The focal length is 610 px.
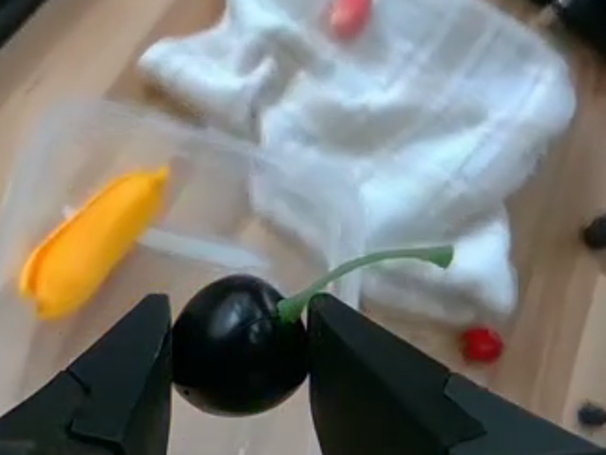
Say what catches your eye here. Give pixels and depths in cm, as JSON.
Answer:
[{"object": "dark cherry", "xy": [240, 349], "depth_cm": 9.8}]

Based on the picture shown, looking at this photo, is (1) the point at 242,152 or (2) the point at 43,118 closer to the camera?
(2) the point at 43,118

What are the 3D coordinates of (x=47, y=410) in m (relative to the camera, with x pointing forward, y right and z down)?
(0.060, -0.027, 0.019)

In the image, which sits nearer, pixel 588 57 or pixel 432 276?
pixel 432 276

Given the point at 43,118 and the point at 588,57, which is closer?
the point at 43,118

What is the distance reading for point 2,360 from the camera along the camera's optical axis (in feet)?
0.940

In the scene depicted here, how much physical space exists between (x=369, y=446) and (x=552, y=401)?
36.1cm

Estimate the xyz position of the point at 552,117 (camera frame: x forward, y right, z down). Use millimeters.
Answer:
(424, 158, -72)

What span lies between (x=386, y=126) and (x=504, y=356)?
159 mm

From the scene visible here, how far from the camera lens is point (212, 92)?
363 millimetres

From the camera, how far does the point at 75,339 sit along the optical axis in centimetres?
30.3

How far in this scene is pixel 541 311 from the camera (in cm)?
42.4

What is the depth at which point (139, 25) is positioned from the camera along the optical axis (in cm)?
38.4

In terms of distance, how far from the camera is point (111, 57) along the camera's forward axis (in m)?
0.368

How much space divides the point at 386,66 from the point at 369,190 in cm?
9.5

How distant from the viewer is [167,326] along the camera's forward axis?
0.089m

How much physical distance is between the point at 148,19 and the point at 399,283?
23.2cm

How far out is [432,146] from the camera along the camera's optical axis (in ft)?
1.290
